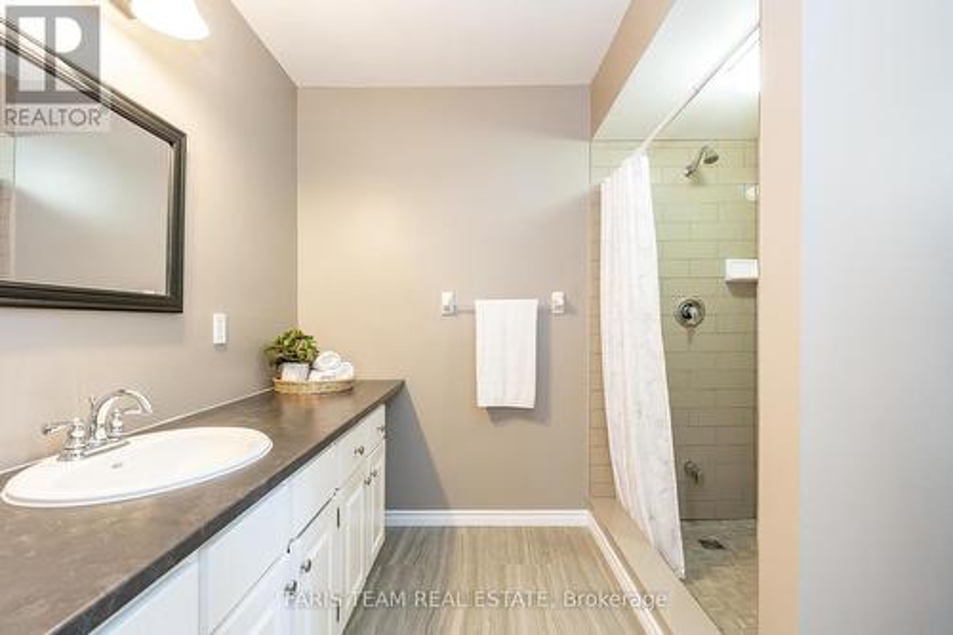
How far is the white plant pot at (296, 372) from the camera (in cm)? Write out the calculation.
Edge pixels: (280, 371), (309, 372)
Physical span ≈ 13.6 cm
Span in the image = √((309 - 280)² + (372 - 371)²) = 29 px
Focal length ≈ 430 px
Depth = focal length × physical span / span in the image = 430 × 13.6 / 29 = 201.7 cm
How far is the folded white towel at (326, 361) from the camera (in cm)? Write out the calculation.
Edge pixels: (312, 365), (341, 356)
Physical span ≈ 14.4 cm
Span in the image = √((341 - 312)² + (365 - 356)²) = 30 px
Depth = focal length × physical span / span in the image = 430 × 14.4 / 30 = 206.4 cm
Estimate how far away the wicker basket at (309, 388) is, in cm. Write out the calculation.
Edge pixels: (272, 386), (353, 387)
Physical span ≈ 36.2 cm
Span in the image = √((353 - 272)² + (387 - 386)²) = 81 px
Depth = focal length × physical span / span in the image = 430 × 36.2 / 81 = 192.2 cm
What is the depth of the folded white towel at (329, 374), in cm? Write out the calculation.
Edge pixels: (310, 374), (355, 369)
Physical span ≈ 21.3 cm
Span in the image = √((355 - 310)² + (374 - 369)²) = 45 px
Depth = focal length × physical span / span in the image = 430 × 21.3 / 45 = 203.5 cm
